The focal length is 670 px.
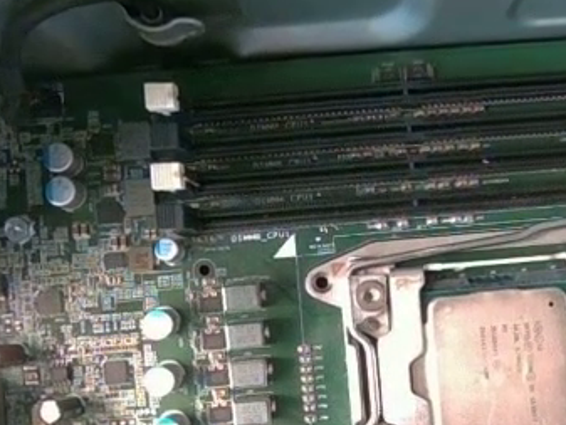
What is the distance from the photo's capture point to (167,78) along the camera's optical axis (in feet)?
0.636

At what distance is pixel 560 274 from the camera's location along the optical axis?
0.173 m

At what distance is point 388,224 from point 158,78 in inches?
2.96

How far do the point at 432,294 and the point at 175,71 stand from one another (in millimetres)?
94

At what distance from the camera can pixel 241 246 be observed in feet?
0.614

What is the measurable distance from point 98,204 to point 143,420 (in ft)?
0.200

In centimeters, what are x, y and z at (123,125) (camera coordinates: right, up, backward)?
(-4.3, 2.3, -19.2)

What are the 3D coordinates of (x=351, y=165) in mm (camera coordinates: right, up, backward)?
(19, 13, -184)

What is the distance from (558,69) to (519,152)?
26mm

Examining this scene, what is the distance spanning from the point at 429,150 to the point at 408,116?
1.1cm

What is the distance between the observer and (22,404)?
188 mm

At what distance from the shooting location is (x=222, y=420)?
7.13 inches

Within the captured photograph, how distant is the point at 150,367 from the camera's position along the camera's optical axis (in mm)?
186

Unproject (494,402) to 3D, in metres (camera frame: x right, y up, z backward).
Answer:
(0.056, -0.050, -0.167)

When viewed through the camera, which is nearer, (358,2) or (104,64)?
(358,2)

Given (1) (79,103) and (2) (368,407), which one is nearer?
(2) (368,407)

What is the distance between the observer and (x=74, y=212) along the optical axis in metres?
0.193

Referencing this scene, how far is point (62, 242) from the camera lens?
7.57 inches

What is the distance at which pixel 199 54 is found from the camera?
19.4cm
